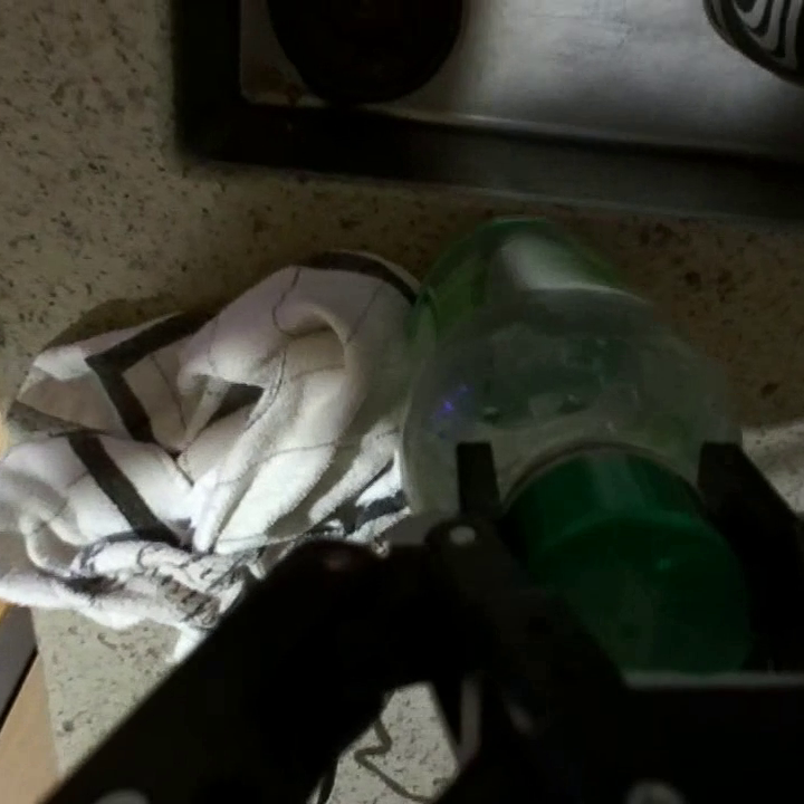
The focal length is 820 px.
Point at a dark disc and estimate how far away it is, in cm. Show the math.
Position in the image: (366, 46)
Edge pixels: (285, 51), (450, 51)
Apparent span = 450 − 285 = 165 px
Actual span ≈ 9.4 cm
Depth = focal length × actual span / apparent span = 820 × 9.4 / 165 = 46.7 cm
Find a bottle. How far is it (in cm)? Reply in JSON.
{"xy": [560, 377], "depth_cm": 17.9}
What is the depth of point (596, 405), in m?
0.173
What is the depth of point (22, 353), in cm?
38.6
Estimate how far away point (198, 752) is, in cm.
8.3
